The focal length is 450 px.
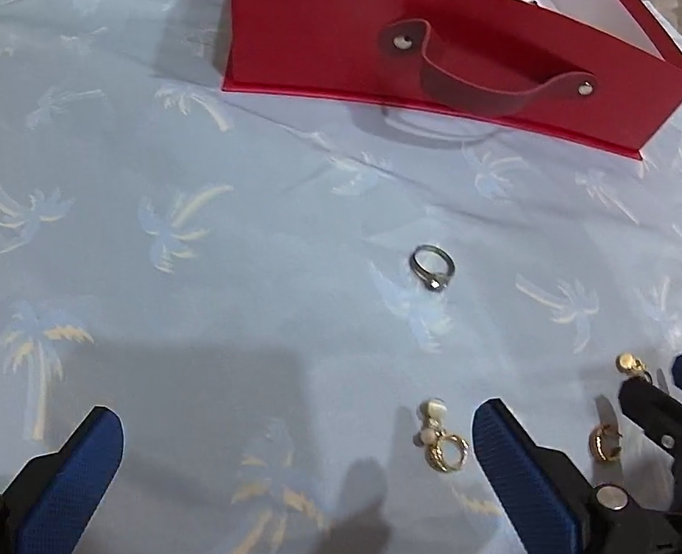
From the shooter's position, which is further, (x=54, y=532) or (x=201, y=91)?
(x=201, y=91)

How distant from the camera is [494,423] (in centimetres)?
10.4

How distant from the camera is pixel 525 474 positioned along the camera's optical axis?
0.279 ft

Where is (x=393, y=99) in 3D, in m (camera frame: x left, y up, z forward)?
(-0.035, 0.111, 0.268)

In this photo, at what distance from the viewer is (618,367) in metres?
0.188

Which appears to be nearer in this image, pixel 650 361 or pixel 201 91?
pixel 650 361

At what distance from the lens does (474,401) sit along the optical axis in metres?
0.167

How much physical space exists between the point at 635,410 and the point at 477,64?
0.669 ft

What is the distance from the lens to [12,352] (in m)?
0.140

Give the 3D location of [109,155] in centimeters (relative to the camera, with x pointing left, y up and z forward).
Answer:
(11.7, 6.3, 20.4)

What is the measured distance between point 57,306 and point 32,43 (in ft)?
0.831

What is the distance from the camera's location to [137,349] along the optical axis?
0.502 feet

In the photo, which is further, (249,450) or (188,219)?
(188,219)

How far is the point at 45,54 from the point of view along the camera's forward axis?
9.79 inches

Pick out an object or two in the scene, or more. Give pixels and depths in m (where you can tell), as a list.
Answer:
- red box (449, 42): 0.227 m
- silver ring (433, 267)
- gold hoop earring (605, 446)
- gold pearl earring (441, 441): 0.155 m

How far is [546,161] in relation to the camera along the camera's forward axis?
0.268m

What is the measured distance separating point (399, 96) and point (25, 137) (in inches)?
8.91

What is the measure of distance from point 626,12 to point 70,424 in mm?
480
